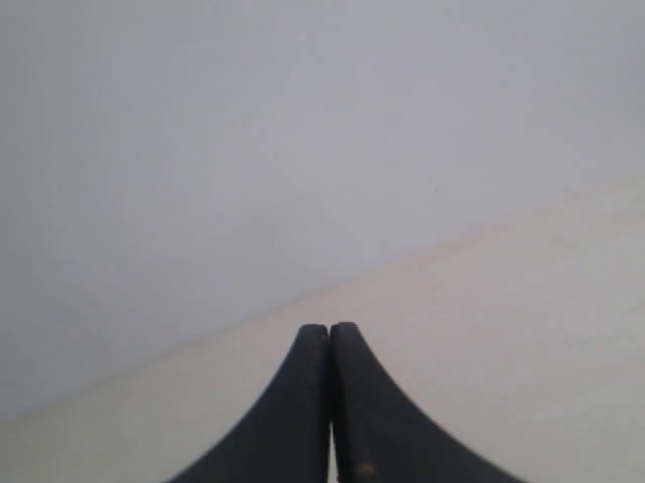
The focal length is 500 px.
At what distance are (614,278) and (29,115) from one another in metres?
0.722

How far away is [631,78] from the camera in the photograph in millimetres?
630

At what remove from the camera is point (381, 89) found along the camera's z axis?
2.100 ft

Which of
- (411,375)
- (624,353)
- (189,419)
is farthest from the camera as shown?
(189,419)

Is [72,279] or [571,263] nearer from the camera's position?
[571,263]

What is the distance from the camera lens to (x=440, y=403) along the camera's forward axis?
0.437 metres

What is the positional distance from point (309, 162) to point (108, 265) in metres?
0.342

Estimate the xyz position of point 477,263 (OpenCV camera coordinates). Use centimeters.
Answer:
(19.7, 5.1, 62.8)

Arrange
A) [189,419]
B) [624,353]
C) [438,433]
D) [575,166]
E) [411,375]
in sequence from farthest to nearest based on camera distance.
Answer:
[575,166]
[189,419]
[411,375]
[624,353]
[438,433]

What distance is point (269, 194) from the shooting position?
2.307 ft

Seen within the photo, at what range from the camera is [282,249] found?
73.5 centimetres

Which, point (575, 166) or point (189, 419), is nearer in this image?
point (189, 419)

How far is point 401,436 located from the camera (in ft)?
0.234

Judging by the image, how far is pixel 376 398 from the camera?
0.082 metres

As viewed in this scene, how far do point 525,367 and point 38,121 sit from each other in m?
0.655

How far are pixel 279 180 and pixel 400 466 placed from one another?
0.641 m

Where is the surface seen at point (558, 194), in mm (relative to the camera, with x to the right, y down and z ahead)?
(330, -39, 695)

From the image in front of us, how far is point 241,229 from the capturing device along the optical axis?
2.378 feet

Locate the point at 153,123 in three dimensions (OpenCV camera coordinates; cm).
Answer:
(-22.4, -13.4, 66.8)

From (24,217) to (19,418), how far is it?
1.178 feet

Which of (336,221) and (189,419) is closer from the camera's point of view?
(189,419)

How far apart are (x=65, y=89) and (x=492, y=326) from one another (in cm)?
59.6

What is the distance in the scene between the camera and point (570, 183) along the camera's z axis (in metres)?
0.688
